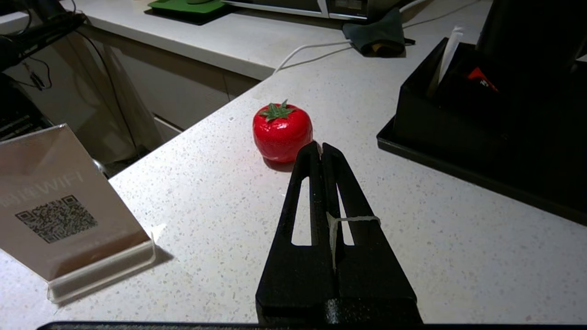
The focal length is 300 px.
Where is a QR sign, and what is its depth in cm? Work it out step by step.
Pixel: (59, 206)
Edges: (8, 253), (107, 179)
Apparent size = √((107 - 8)² + (253 - 179)²) = 124 px
Real size ≈ 10.5 cm
Distance from the camera = focal length × real size / apparent size = 300 × 10.5 / 124 = 25.4 cm
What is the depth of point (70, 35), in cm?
121.1
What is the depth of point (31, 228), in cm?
24.6
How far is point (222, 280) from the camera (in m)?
0.282
